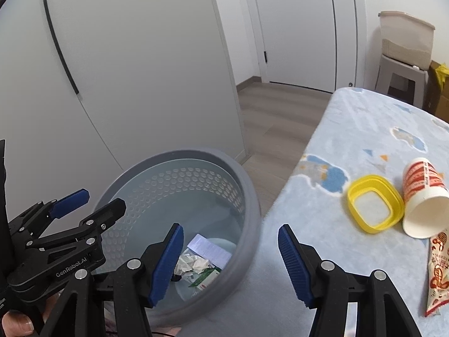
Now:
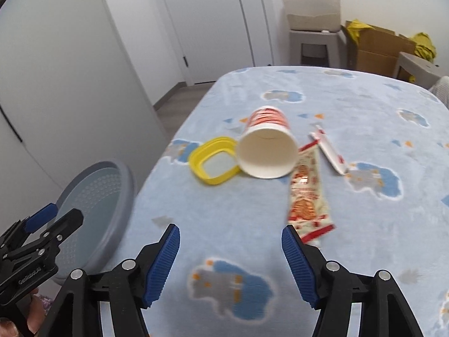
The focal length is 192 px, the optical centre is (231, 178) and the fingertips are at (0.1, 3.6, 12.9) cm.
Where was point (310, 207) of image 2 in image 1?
[440, 275]
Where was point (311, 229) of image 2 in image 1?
[446, 298]
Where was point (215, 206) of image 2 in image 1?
[372, 260]
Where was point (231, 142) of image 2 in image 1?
[384, 184]
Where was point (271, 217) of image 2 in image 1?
[415, 281]
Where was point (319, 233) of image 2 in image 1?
[447, 301]
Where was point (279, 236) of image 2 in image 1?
[417, 300]
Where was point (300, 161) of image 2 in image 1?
[445, 229]
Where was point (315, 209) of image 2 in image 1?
[443, 277]
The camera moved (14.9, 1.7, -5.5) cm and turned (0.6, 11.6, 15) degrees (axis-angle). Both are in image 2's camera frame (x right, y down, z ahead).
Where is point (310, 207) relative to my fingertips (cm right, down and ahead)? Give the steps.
Match in image 1: (440, 275)
Lens distortion: too large to triangulate
Estimated depth ≈ 18.1 cm
Right of the camera ≈ 8.0 cm
Down from the camera ≈ 2.9 cm
Offset = (right, down, depth) - fingertips = (8.0, 2.9, 18.1) - (0.1, 3.6, 12.9) = (7.9, -0.7, 5.2) cm
Between the fingers? no
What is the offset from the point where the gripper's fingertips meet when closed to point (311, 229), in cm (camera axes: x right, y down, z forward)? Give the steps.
Match in image 1: (446, 298)
Lens distortion: too large to triangulate
Estimated depth ≈ 15.6 cm
Right of the camera ≈ 7.2 cm
Down from the camera ≈ 4.5 cm
Offset = (right, down, depth) - fingertips = (7.2, 4.5, 15.6) - (0.1, 3.6, 12.9) = (7.1, 0.9, 2.7) cm
Between the fingers? no
